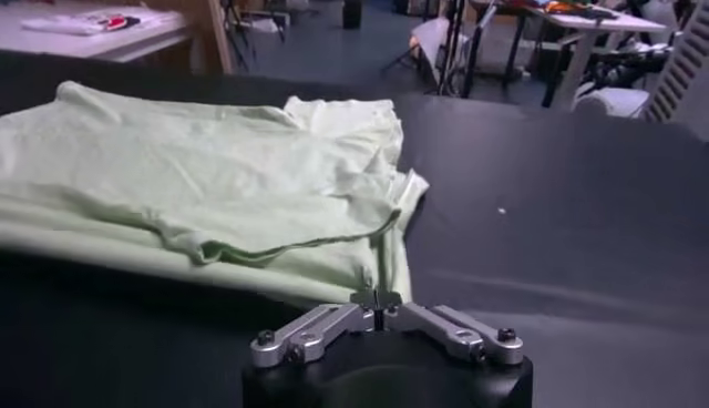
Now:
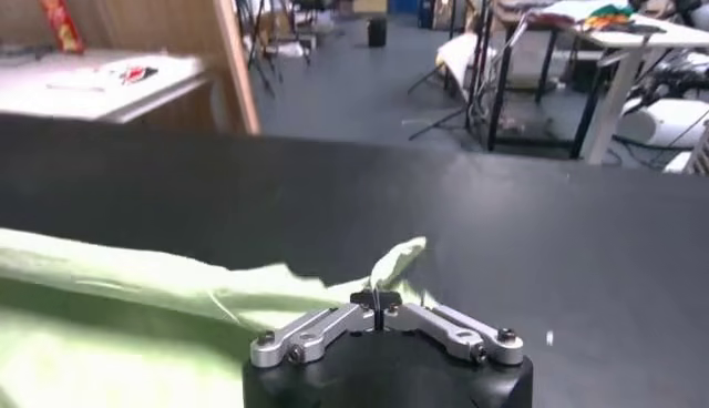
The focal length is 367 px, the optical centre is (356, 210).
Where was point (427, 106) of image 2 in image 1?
[399, 85]
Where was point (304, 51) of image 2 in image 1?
[278, 27]
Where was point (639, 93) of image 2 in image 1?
[592, 78]
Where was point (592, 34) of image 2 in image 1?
[553, 16]
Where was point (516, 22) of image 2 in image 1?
[487, 5]
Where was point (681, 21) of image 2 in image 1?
[631, 13]
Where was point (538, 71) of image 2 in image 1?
[505, 59]
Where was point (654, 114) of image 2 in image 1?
[605, 100]
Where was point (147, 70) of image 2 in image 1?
[129, 19]
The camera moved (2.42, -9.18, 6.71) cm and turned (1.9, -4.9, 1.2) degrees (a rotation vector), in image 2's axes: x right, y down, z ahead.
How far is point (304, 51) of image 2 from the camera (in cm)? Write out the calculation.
Same point in image 1: (278, 27)
Lens distortion: small
Without the rotation = (278, 27) rotated by (-1.9, 4.9, -1.2) degrees = (308, 46)
Disparity in y = 46 - 51 = -5 px, too small to triangulate
Depth ≈ 458.3 cm
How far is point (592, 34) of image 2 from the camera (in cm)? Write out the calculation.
Same point in image 1: (553, 16)
Lens distortion: small
Without the rotation = (553, 16) rotated by (-1.9, 4.9, -1.2) degrees = (587, 17)
Disparity in y = 17 - 34 = -17 px
Pixels from centre = 17 - 210 = -193 px
Depth = (focal length * move down - pixels from centre * move ahead) / disparity = (367 * (-9.18) - (-193) * 6.71) / (-17) = (-3369.06 - (-1295.03)) / (-17) = -2074.03 / (-17) = 122.0 cm
